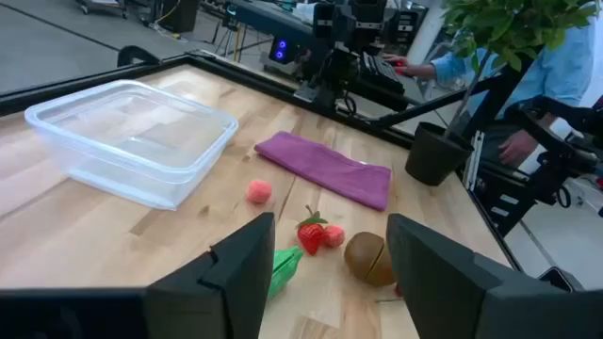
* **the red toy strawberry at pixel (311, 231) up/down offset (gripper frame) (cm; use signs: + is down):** 13.1
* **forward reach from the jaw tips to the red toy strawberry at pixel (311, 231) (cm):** 21.6
